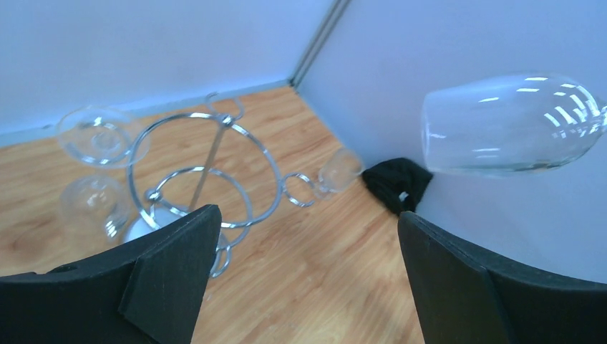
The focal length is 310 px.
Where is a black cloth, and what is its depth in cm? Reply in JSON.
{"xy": [397, 175], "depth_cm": 77.0}
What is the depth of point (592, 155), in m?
0.60
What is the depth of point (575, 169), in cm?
62.2
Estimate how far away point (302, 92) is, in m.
0.96
